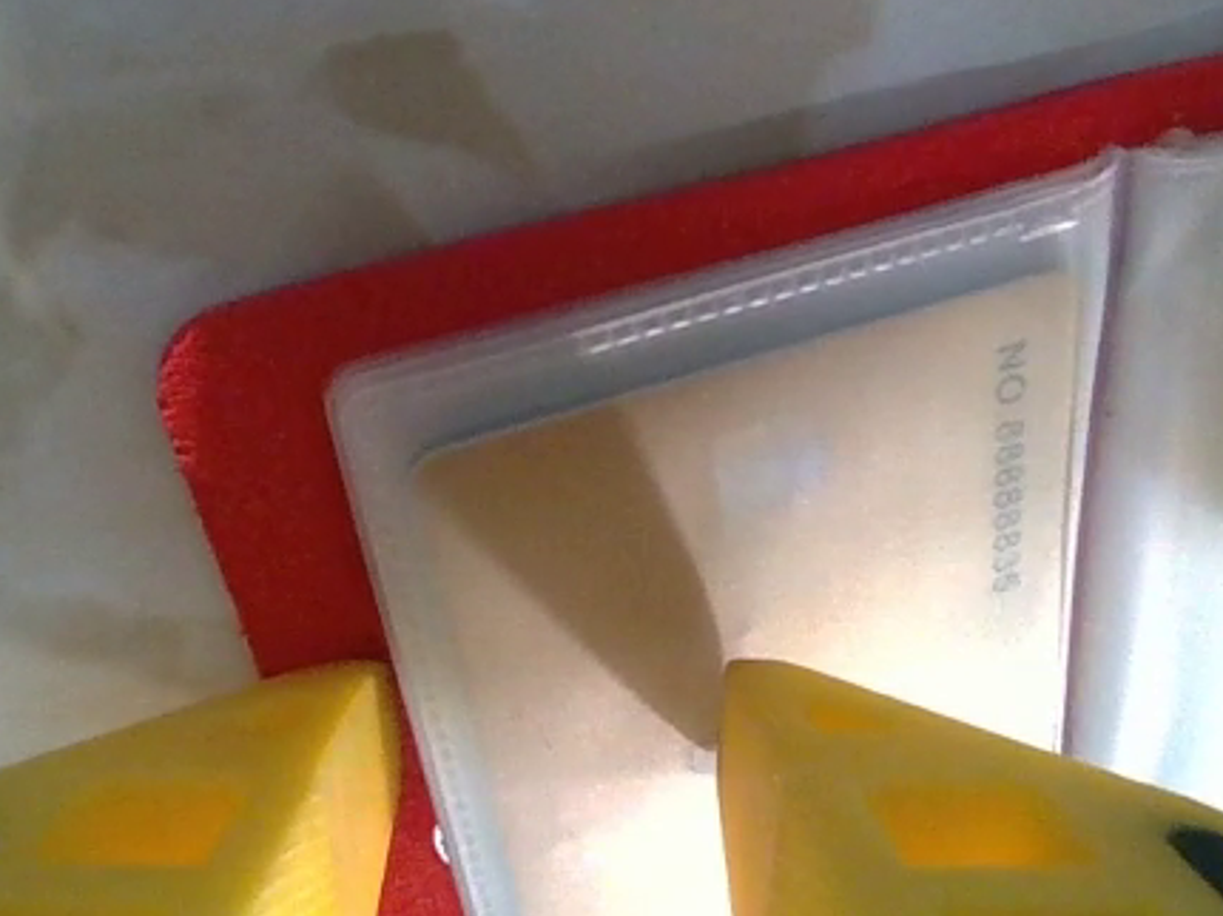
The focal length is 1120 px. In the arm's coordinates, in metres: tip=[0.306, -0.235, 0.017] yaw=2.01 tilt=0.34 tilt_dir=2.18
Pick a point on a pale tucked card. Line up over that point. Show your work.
Pale tucked card: at (789, 524)
Spot straight below the gripper: (551, 713)
Error right in the image ≈ 0.019 m
Error up in the image ≈ 0.017 m
Image right, in the arm's axes = (cos(yaw), sin(yaw)) = (cos(2.01), sin(2.01)) = (-0.425, 0.905)
Image up, in the arm's axes = (-sin(yaw), cos(yaw)) = (-0.905, -0.425)
Move = error right × image right + error up × image up = 0.019 × (-0.425, 0.905) + 0.017 × (-0.905, -0.425) = (-0.023, 0.010) m
Goal = tip + move = (0.306, -0.235) + (-0.023, 0.010) = (0.283, -0.225) m
Distance to move = √((-0.023)² + 0.010²) = 0.025 m
Lined up before moving (within 0.02 m)? 0.025 ≥ 0.02, so no
